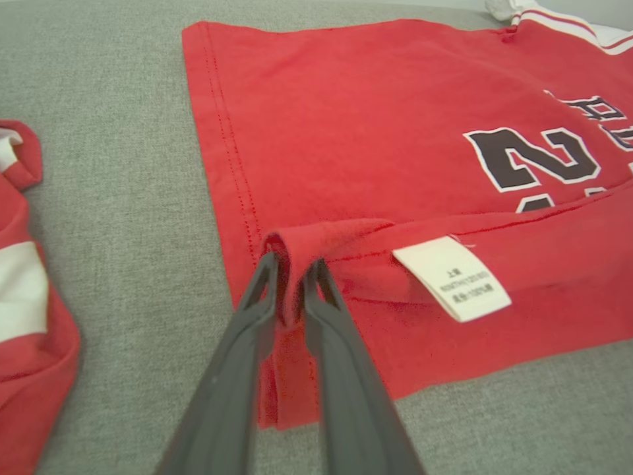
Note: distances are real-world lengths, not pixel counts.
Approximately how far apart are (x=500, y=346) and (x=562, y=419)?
0.037 metres

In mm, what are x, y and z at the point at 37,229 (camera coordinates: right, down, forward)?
(-117, -3, 122)

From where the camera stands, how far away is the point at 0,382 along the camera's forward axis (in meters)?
0.083

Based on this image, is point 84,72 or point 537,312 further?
point 84,72

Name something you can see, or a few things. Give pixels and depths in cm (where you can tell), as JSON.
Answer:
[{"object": "red hem", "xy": [327, 235]}, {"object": "white care label", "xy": [452, 278], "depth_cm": 10.8}]

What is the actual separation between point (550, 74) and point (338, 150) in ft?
0.631

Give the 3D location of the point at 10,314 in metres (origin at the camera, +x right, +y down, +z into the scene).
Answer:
(-0.094, 0.024, 0.089)

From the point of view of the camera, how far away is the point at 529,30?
0.254m

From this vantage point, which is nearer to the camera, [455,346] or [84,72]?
[455,346]

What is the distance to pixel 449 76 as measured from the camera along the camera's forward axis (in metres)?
0.207

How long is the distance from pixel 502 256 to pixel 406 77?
0.426 ft

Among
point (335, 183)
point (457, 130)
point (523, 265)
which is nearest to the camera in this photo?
point (523, 265)

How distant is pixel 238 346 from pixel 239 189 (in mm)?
90

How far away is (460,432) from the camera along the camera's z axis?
0.407ft

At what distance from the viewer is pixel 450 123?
188mm

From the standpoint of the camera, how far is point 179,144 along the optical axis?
152mm

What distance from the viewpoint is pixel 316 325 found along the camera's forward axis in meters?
0.075

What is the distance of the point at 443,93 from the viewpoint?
19.9cm
